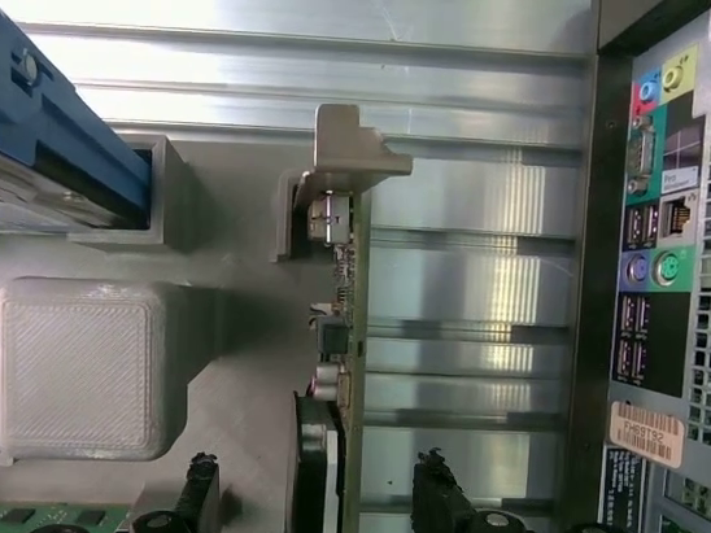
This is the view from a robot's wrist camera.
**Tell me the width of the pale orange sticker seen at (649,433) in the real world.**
1.8 cm

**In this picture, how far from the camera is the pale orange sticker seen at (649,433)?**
19.0 cm

